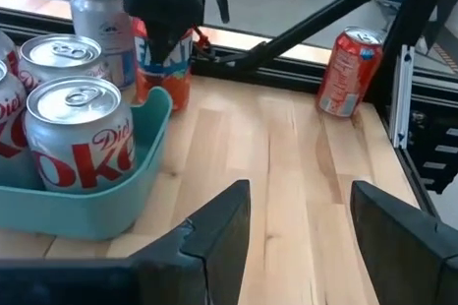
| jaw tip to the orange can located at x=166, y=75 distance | 12.3 inches. |
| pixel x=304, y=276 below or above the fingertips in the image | Below. |
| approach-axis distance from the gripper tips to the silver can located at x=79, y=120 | 3.5 inches. |
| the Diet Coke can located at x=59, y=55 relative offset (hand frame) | 6.8 inches left / 1.3 inches up / 5.9 inches forward. |
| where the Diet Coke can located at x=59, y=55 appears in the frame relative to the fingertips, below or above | Above. |
